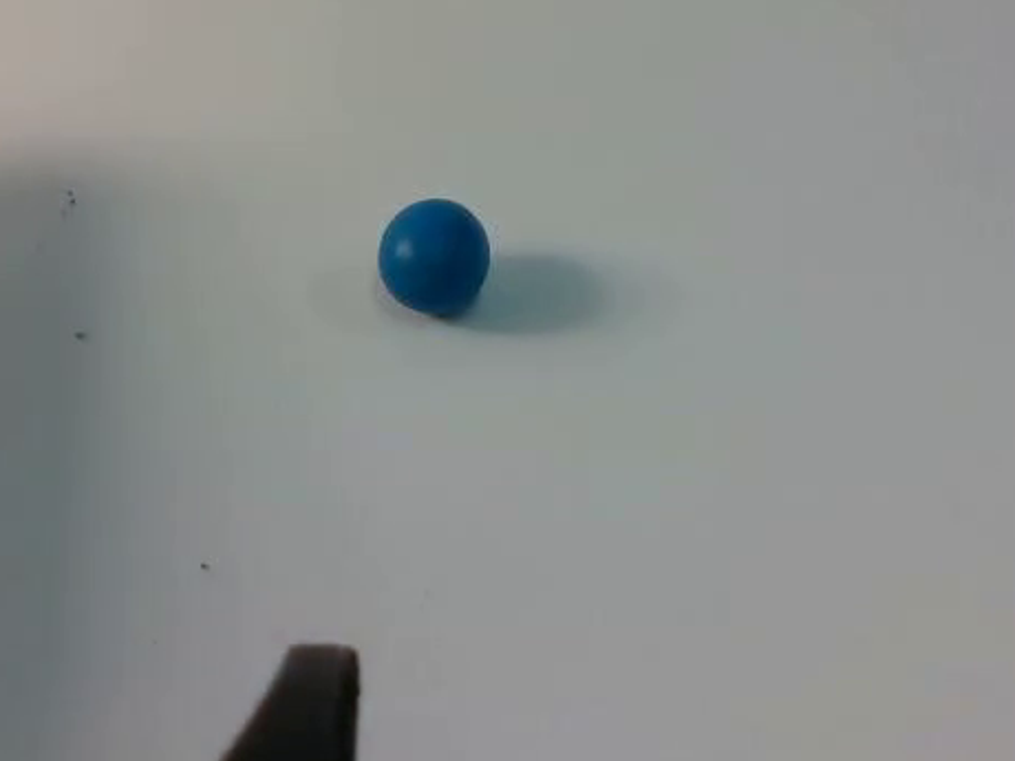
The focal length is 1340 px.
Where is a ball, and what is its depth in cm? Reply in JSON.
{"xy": [433, 256], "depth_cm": 50.2}
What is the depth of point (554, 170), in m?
0.58
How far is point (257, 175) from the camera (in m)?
0.59
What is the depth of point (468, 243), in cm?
50.6
